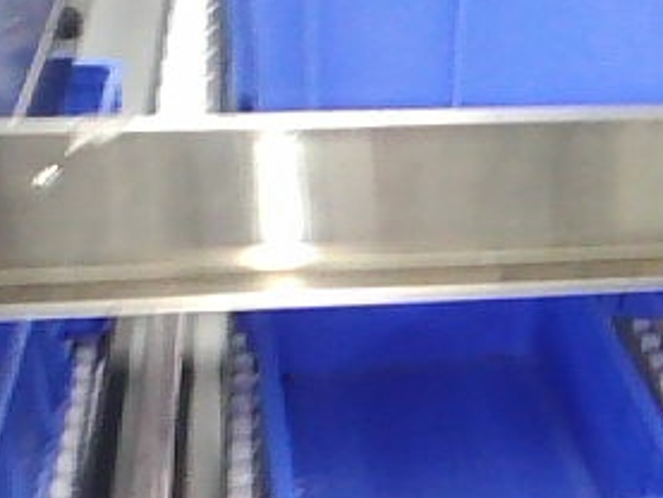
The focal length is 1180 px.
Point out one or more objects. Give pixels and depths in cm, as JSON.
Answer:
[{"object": "empty bin", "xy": [443, 422], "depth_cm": 106.9}, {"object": "shelf", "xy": [379, 219], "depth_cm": 55.6}]

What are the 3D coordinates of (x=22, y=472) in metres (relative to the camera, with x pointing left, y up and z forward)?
(0.249, -0.183, 0.989)

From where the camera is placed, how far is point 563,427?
1.05 metres

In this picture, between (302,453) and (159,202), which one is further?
(302,453)

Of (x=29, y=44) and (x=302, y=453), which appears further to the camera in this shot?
(x=302, y=453)

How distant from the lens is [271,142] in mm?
531

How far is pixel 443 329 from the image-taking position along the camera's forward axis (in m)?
1.09

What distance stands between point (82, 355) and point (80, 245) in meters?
0.59

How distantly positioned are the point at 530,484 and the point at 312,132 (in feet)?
1.89

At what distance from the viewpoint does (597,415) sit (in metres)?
1.00

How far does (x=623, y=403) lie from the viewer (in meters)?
0.96

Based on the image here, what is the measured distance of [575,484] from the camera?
1.01m

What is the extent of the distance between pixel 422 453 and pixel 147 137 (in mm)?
588

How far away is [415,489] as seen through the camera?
1.02m

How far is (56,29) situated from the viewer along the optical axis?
0.67 metres

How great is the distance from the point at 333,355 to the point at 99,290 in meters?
0.55

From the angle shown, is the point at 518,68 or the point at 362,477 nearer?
the point at 518,68

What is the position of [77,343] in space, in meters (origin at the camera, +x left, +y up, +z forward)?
(0.234, -0.089, 1.133)
